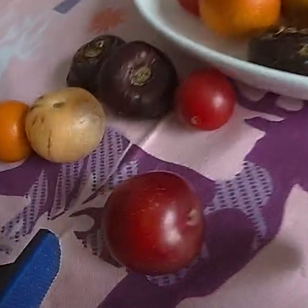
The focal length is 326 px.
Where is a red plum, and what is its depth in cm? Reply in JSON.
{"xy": [154, 222], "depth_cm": 10.6}
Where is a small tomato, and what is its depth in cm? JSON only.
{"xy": [205, 97], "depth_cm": 14.4}
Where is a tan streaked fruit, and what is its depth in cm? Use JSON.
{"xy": [65, 125], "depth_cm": 14.0}
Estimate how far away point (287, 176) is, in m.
0.141
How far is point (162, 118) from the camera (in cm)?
17.1
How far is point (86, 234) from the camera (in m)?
0.140
